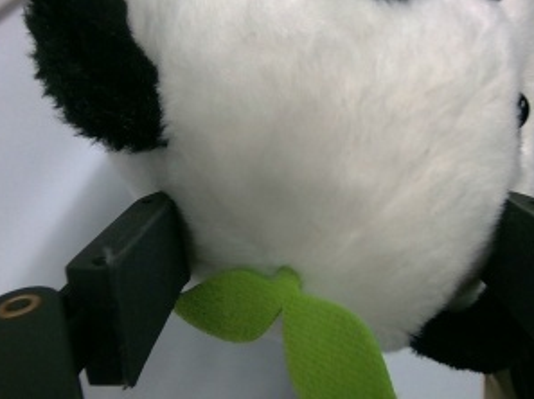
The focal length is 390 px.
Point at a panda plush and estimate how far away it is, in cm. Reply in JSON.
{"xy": [311, 97], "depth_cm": 7.1}
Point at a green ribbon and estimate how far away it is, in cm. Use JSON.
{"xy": [232, 306], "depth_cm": 8.6}
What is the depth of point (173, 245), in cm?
8.6
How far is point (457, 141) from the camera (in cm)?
7.5
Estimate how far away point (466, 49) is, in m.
0.074
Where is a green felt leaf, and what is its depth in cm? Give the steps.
Position in the image: (335, 363)
Endpoints: (284, 346), (376, 346)
Size in the image = 376 - 284 = 92 px
Actual size ≈ 1.8 cm
Distance = focal length × actual size / size in the image = 390 × 1.8 / 92 = 7.6 cm
